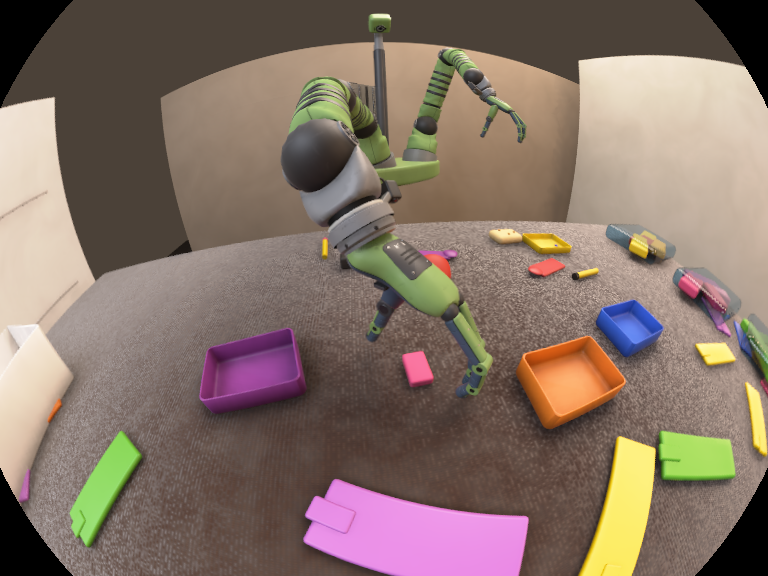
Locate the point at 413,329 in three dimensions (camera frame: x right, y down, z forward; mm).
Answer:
(45, 64, 387)

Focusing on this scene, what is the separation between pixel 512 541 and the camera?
12.2cm

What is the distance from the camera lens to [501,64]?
1.309 m

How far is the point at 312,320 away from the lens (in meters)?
0.414

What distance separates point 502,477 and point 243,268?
0.674 metres

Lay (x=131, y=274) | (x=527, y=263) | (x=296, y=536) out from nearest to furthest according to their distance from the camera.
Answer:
1. (x=296, y=536)
2. (x=527, y=263)
3. (x=131, y=274)

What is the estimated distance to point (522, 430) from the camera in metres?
0.229

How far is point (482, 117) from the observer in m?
1.571

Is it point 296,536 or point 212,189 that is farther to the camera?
point 212,189

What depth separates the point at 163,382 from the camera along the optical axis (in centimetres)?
28.3

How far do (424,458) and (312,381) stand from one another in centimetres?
17.0

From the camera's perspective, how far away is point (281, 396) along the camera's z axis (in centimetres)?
27.5

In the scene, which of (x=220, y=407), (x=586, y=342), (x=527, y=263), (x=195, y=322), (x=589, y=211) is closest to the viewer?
(x=220, y=407)

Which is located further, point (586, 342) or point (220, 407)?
point (586, 342)

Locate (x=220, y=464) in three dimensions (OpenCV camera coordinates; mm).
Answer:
(-185, 199, 198)

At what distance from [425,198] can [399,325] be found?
67.98 inches

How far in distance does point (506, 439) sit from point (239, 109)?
7.232ft

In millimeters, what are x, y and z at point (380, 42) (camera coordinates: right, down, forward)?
(-15, -1083, 757)

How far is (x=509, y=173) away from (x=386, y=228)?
214.6cm

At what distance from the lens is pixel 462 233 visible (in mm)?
713

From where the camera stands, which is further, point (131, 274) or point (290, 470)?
point (131, 274)

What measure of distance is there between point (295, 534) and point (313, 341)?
27.0cm

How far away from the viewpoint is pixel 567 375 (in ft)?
0.910
